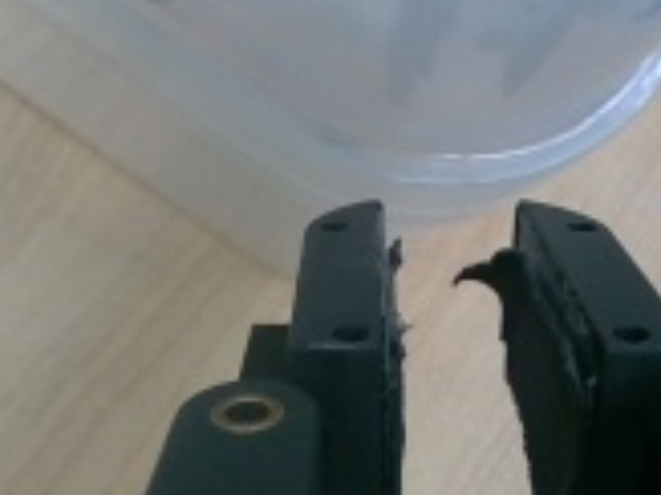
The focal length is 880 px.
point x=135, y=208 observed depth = 211 millimetres
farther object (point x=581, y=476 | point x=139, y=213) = Point x=139, y=213
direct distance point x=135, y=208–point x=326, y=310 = 130 millimetres
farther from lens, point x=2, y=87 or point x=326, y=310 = Point x=2, y=87
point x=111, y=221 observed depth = 210 millimetres
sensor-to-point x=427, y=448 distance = 209 millimetres
